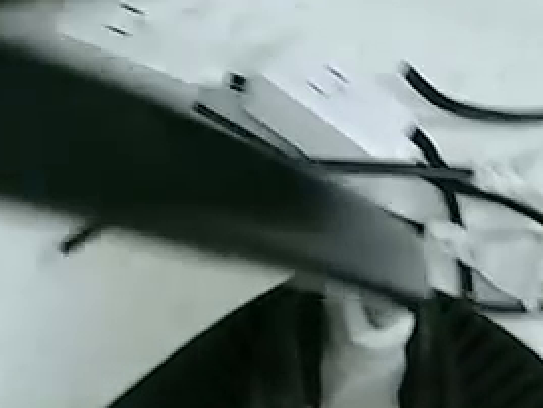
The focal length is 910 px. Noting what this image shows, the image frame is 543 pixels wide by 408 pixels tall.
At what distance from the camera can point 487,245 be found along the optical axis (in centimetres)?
28.6

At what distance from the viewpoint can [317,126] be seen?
30.5 cm

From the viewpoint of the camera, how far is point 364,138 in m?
0.299

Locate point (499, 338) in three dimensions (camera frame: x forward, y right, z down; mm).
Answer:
(118, 30, 18)

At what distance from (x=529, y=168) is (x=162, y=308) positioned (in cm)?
12.8

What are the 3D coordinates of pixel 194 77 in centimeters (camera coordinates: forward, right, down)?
(32.6, -2.7, -4.4)

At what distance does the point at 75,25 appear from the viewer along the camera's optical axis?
340 millimetres

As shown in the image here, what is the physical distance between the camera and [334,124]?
0.993 feet

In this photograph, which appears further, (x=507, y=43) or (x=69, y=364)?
(x=507, y=43)

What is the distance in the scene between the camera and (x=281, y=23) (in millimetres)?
342

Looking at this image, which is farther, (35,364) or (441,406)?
(35,364)

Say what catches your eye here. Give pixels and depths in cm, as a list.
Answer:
- small white two-prong plug [356, 392]: 12.4 cm

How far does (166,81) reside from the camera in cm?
32.5

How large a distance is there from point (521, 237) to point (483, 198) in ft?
0.059

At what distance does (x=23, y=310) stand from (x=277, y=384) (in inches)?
6.81

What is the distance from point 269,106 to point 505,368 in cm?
21.0

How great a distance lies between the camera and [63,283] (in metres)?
0.281
